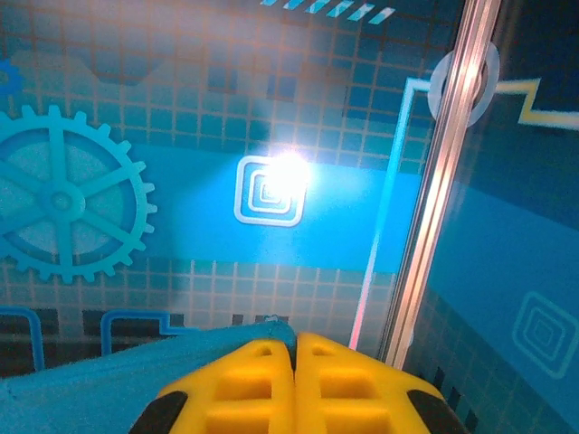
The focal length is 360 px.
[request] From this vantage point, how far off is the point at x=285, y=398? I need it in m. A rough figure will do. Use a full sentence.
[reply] The z-distance from the camera to the point at x=285, y=398 is 0.06 meters.
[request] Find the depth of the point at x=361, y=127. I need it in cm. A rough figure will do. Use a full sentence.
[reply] Along the camera's viewing axis, the point at x=361, y=127 is 57 centimeters out.
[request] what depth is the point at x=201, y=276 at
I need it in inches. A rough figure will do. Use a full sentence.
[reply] Seen from the camera, the point at x=201, y=276 lies at a depth of 25 inches.
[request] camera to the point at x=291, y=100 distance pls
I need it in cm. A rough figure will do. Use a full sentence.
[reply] From the viewpoint of this photo, the point at x=291, y=100 is 55 centimeters away.
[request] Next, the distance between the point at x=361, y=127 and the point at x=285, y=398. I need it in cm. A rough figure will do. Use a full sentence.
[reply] The 3D distance between the point at x=361, y=127 and the point at x=285, y=398 comes to 55 centimeters.
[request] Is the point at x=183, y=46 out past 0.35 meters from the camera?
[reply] Yes.
